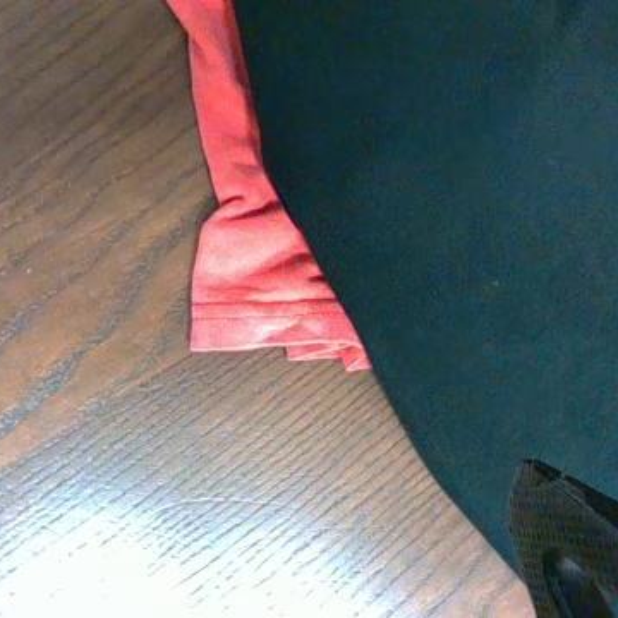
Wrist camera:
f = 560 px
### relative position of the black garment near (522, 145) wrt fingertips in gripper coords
right by 4.9 inches, up by 1.4 inches, forward by 6.9 inches

